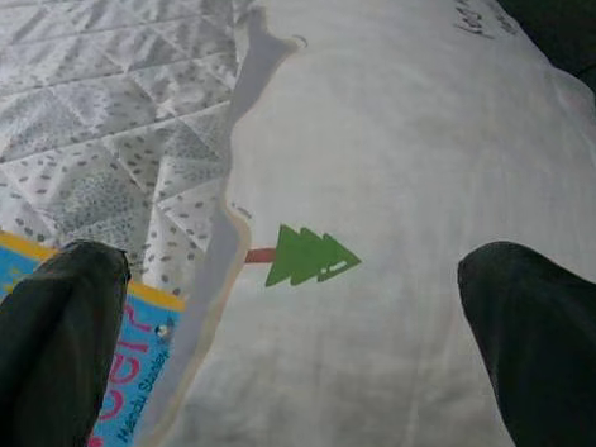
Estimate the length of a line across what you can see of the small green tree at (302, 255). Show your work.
Real size: about 5.7 cm
Edge pixels: (247, 255), (354, 255)
Apparent size = 354 - 247 = 107 px
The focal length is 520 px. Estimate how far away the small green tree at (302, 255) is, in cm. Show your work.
Distance = focal length * real size / apparent size = 520 * 5.7 / 107 = 27.7 cm
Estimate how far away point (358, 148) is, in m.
0.31
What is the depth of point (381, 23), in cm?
40.5
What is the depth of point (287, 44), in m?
0.42
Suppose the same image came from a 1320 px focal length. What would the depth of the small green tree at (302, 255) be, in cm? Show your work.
Distance = focal length * real size / apparent size = 1320 * 5.7 / 107 = 70.3 cm
